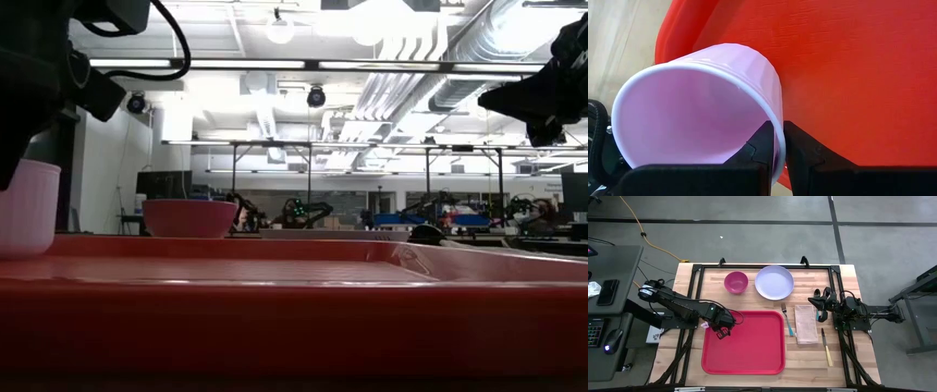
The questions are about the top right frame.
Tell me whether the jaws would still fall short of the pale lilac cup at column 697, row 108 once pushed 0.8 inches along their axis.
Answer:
yep
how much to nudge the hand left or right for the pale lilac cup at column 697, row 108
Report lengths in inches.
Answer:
2.7 left
